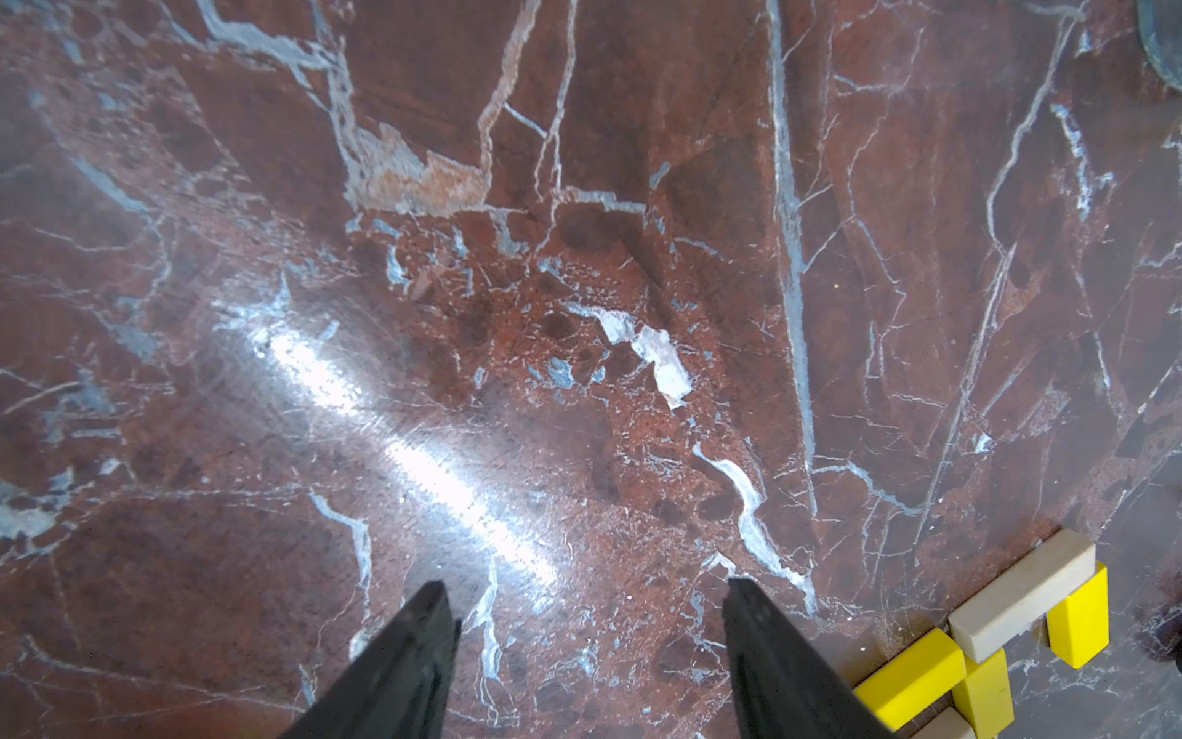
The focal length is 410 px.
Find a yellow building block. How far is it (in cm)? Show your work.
Location: (982, 699)
Opposite edges: (954, 702), (1010, 691)
Apparent size = sqrt((1010 - 954)**2 + (702 - 691)**2) = 57 px
Physical size ~ 3.6 cm
Depth = focal length * physical size / apparent size = 410 * 3.6 / 57 = 25.9 cm
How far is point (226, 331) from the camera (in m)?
0.108
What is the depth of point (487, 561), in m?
0.150
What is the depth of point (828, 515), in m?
0.192
